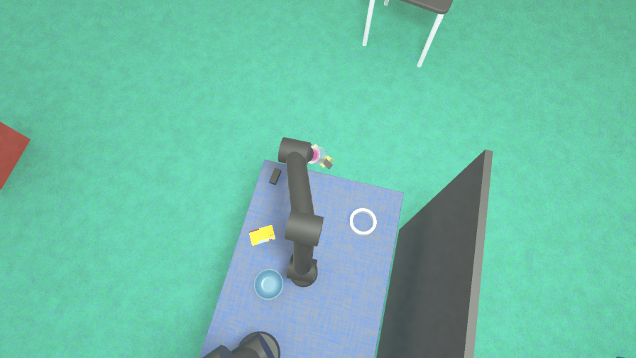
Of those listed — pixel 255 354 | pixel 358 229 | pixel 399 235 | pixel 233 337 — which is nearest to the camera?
pixel 255 354

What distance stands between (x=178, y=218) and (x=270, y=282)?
3.047 feet

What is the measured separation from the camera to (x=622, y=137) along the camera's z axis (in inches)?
82.34

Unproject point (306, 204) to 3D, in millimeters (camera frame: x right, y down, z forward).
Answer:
(-28, 63, 887)

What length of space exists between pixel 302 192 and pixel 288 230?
0.374ft

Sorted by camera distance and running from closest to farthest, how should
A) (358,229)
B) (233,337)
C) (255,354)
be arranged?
(255,354) → (233,337) → (358,229)

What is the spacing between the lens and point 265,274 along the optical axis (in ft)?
4.01

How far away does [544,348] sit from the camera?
1706 millimetres

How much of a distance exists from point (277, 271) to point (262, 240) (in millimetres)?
129

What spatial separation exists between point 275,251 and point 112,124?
58.70 inches

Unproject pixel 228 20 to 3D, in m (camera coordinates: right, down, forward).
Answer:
(-0.605, -1.064, 2.379)

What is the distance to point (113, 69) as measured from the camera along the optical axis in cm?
224.3

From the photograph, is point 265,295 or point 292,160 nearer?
point 292,160

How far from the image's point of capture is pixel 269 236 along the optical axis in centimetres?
127.7

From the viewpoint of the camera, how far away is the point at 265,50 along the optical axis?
2299mm

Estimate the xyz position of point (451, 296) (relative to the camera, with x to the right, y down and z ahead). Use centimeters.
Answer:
(34.6, 30.4, 91.4)

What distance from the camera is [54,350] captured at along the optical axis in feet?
5.57

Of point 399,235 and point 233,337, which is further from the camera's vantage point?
point 399,235

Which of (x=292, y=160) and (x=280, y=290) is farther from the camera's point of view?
(x=280, y=290)

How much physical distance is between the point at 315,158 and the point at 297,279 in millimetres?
383

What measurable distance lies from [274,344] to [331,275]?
28.4cm

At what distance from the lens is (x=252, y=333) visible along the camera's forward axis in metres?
1.14

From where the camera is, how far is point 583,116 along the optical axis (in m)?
2.14
